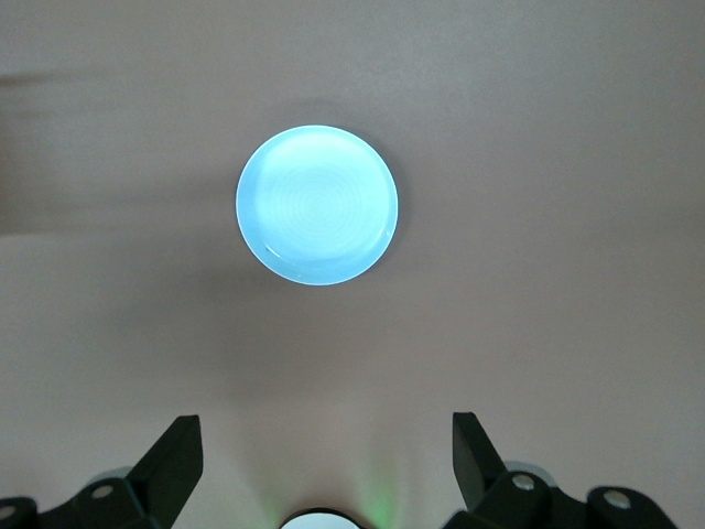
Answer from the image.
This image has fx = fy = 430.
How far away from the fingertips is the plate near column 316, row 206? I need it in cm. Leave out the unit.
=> 36.5
